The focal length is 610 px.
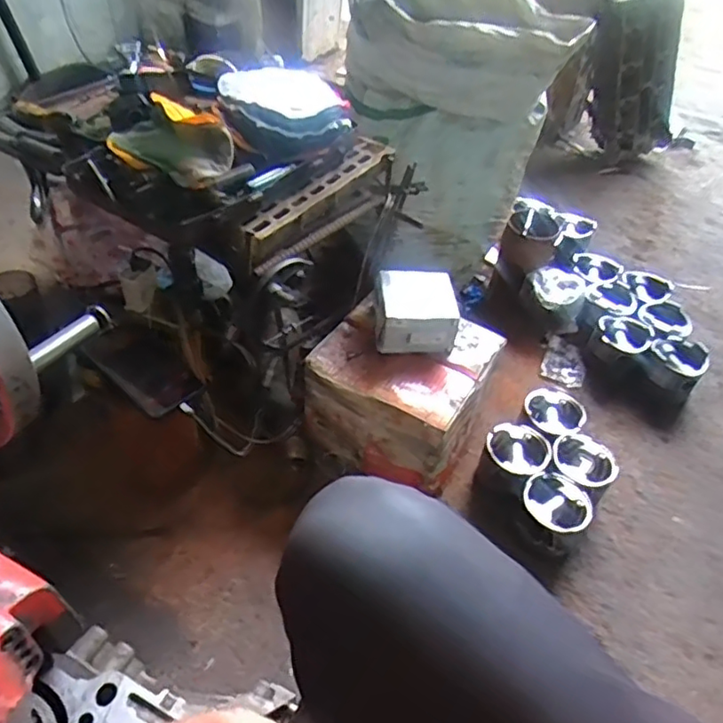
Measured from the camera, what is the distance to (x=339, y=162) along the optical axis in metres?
0.848

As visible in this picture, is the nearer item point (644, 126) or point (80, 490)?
point (80, 490)

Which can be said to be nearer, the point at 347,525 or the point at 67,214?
the point at 347,525

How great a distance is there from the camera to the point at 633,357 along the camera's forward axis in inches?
42.21

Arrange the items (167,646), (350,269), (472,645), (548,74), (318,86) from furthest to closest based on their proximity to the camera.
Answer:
(350,269) > (548,74) > (318,86) > (167,646) > (472,645)

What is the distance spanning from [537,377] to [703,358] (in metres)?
0.281

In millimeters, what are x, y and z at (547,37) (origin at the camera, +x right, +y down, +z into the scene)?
(282, -491, 932)

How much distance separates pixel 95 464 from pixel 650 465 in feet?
2.795

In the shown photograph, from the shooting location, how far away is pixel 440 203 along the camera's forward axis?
1.137 m

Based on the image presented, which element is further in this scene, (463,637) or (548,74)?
(548,74)

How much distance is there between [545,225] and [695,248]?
0.426 m

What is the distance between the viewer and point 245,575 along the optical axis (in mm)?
782

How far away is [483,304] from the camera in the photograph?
1221 mm

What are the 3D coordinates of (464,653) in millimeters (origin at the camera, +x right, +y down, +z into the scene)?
(55, 155, 327)

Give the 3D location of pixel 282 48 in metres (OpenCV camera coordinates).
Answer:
(-0.252, -0.992, 1.948)

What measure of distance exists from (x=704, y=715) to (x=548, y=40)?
934mm

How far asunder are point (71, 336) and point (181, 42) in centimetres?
169.3

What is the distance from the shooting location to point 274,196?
2.565 feet

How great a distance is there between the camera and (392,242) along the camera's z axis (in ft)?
3.867

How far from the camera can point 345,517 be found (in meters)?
0.360

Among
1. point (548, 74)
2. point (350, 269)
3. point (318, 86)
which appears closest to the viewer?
point (318, 86)

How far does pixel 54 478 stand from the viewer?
34.15 inches

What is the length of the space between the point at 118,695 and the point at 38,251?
74.7 cm
